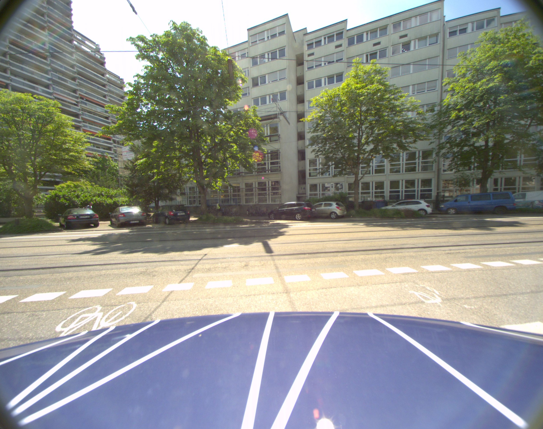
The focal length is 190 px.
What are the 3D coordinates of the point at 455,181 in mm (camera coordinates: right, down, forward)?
(24005, -4604, 24999)

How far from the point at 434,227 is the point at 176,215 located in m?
15.7

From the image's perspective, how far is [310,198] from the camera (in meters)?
27.2

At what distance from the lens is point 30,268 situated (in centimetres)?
505

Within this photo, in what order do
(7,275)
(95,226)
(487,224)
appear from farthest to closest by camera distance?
(95,226)
(487,224)
(7,275)

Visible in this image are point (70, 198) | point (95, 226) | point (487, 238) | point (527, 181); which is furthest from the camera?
point (527, 181)

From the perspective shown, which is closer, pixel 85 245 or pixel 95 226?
pixel 85 245

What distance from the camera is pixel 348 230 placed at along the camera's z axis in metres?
9.83

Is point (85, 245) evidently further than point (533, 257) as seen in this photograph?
Yes

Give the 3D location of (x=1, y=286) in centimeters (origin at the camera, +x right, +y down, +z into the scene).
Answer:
(-563, 144, 396)

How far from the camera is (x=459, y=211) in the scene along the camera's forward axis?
17581 millimetres

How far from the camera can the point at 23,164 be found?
42.2 ft

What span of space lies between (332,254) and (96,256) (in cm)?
737

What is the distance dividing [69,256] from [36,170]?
14.3m

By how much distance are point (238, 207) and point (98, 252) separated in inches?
678

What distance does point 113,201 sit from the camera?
20.9 m

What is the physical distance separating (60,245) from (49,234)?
21.0ft

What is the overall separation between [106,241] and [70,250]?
172 centimetres

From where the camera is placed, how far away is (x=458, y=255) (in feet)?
16.7

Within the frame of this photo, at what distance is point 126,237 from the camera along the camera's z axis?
9878 mm

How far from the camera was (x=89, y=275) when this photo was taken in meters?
4.43

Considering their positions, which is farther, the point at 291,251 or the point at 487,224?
the point at 487,224

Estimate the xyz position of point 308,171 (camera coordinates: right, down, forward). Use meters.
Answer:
(5.38, -6.87, 28.75)
